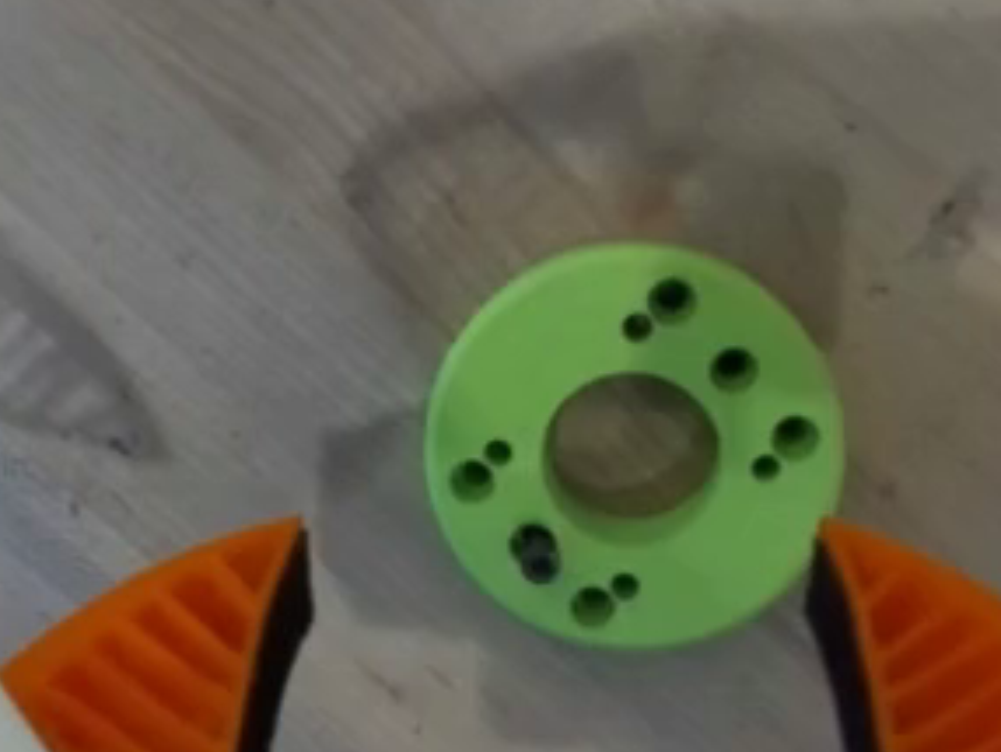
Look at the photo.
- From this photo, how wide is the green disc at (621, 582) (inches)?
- 3.5 in.
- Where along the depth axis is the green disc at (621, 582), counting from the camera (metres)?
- 0.290 m.
